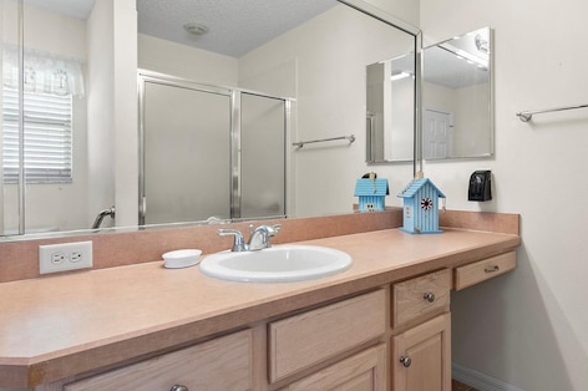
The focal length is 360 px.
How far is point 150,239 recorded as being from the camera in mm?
1230

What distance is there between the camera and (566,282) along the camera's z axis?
1509mm

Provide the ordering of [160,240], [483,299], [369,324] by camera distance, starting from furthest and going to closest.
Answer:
[483,299] > [160,240] > [369,324]

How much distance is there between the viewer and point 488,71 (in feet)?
5.70

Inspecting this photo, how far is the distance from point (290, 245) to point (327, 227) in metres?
0.30

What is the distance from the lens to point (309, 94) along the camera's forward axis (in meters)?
1.66

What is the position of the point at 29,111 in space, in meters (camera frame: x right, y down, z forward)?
(-0.73, -0.24, 1.08)

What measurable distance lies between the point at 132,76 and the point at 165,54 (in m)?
0.14

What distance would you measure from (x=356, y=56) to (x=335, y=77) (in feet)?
0.68

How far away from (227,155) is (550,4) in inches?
62.6

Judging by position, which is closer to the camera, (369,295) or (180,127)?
(369,295)

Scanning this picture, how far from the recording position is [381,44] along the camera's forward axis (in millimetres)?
1931

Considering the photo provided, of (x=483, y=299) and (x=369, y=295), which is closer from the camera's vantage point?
(x=369, y=295)

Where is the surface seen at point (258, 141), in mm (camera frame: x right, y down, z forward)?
(-140, -224, 1494)

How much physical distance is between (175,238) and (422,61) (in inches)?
66.5

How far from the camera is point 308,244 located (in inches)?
59.5

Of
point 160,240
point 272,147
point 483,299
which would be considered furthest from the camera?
point 483,299

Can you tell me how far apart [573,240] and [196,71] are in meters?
1.71

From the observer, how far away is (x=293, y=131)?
1.61m

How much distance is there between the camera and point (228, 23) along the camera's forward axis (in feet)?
4.63

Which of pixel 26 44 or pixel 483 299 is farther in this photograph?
pixel 483 299

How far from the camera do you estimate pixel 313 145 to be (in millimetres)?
1668

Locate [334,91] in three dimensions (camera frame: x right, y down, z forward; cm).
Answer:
(20, -51, 175)
